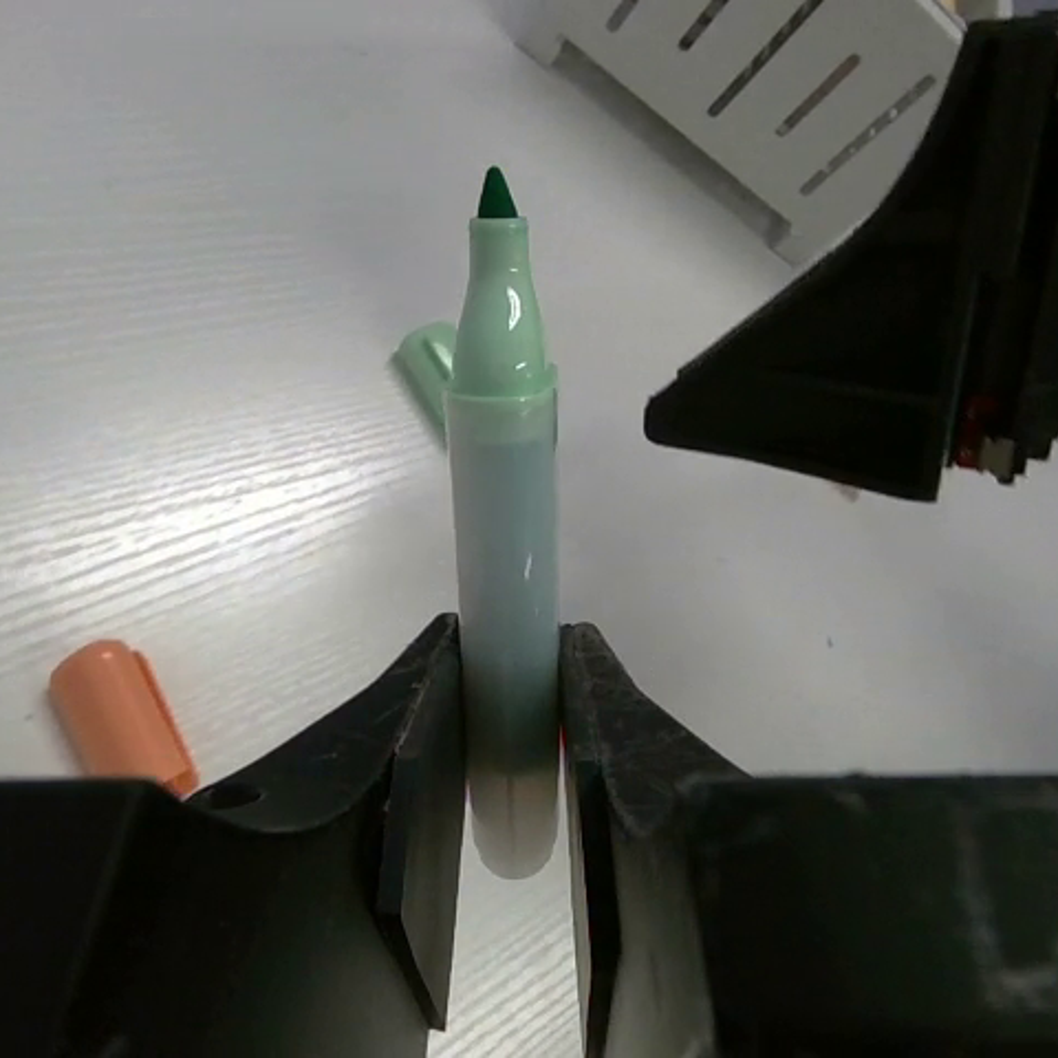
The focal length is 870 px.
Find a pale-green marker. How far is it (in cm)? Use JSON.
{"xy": [503, 397], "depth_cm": 10.5}
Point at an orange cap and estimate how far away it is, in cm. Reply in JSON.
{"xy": [106, 693], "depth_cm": 21.1}
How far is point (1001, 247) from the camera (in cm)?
17.7
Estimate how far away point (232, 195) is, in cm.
29.9
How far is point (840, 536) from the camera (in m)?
0.411
